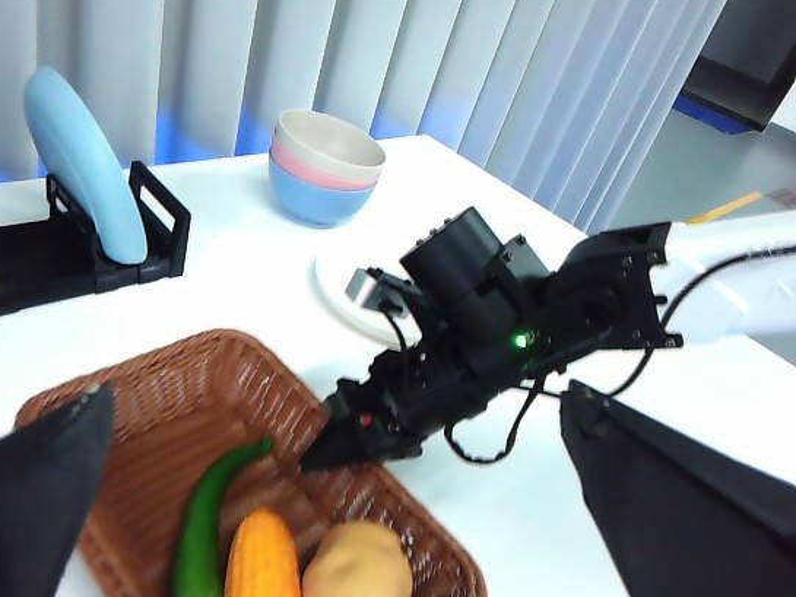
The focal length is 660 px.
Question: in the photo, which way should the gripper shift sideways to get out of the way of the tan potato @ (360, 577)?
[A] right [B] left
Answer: B

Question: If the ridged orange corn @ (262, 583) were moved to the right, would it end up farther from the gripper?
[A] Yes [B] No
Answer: B

